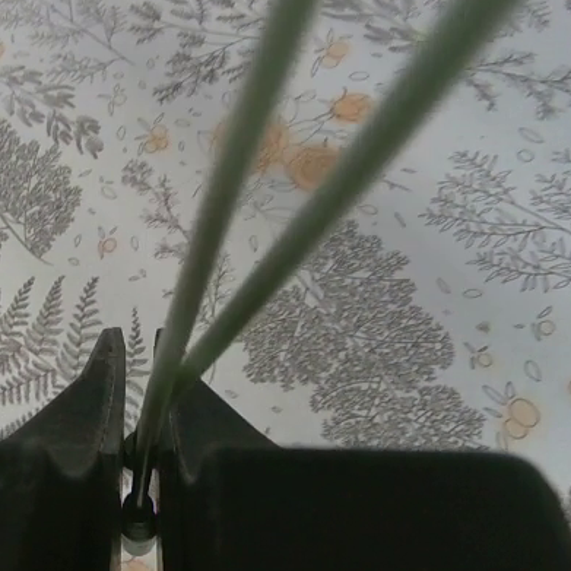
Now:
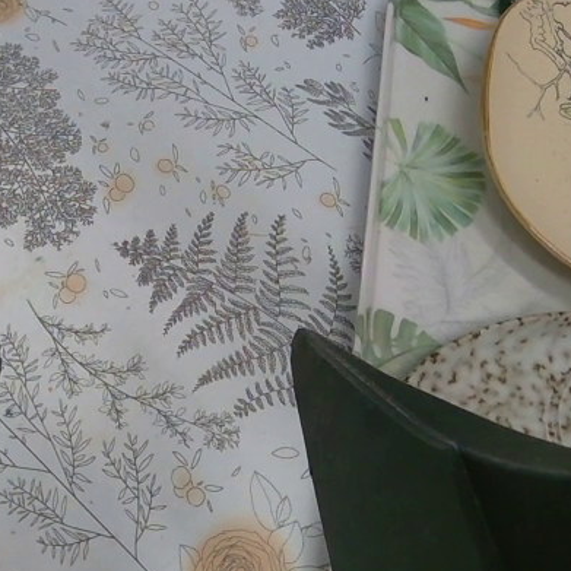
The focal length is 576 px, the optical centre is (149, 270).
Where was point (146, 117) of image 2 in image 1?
[541, 316]
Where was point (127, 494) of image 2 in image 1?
out of view
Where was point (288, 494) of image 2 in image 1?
out of view
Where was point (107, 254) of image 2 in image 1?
hidden
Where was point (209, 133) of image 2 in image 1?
out of view
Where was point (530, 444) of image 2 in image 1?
on the gripper
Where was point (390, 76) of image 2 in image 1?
out of view
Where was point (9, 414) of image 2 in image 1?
out of view
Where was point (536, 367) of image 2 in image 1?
out of view
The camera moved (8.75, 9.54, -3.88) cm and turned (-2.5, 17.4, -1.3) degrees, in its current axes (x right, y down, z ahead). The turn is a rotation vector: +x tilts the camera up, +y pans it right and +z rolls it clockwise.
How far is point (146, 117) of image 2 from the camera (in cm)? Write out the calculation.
Same point in image 1: (541, 316)
Lens distortion: too large to triangulate
Depth by eye ≈ 31.8 cm
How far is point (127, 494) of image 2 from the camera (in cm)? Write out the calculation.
Same point in image 1: out of view, so can't triangulate
Depth by eye ≈ 25.8 cm
